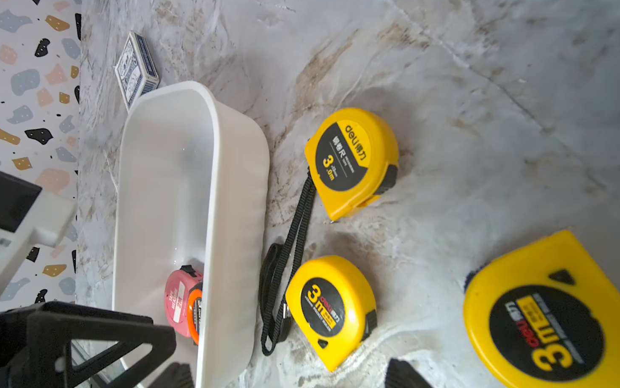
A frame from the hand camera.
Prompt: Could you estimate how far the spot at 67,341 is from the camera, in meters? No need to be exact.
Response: 0.14 meters

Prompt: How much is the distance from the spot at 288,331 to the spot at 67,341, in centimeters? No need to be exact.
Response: 14 centimeters

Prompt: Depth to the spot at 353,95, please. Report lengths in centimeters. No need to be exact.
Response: 20 centimeters

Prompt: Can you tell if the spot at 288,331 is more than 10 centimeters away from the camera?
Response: Yes

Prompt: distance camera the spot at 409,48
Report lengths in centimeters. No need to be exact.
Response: 18 centimeters

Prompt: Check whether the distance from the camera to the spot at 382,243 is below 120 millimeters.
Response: No

